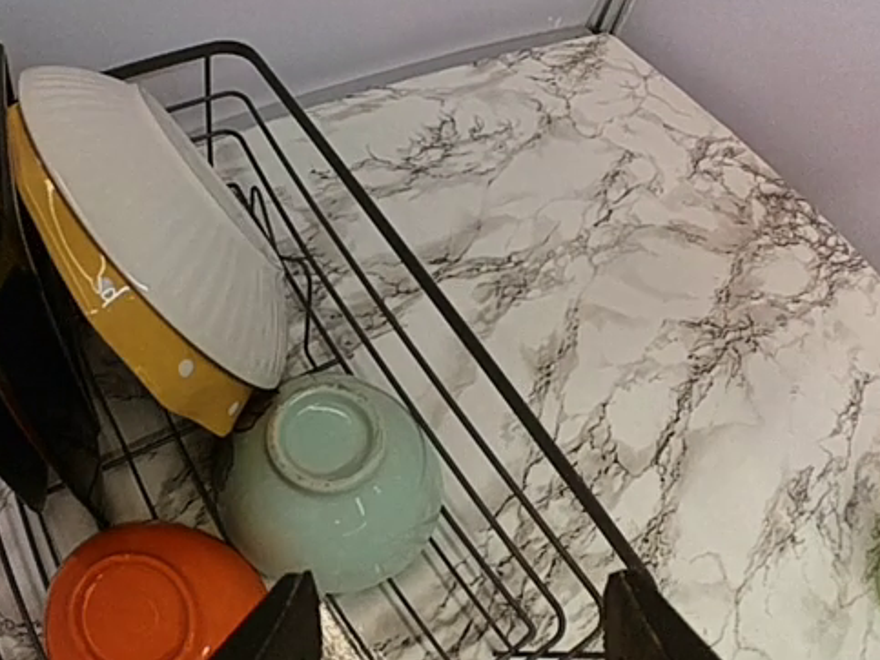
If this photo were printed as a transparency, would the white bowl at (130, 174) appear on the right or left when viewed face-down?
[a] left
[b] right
[b]
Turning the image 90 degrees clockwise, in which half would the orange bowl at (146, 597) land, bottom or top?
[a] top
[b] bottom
[a]
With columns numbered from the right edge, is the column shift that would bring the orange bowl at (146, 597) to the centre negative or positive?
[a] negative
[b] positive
[a]
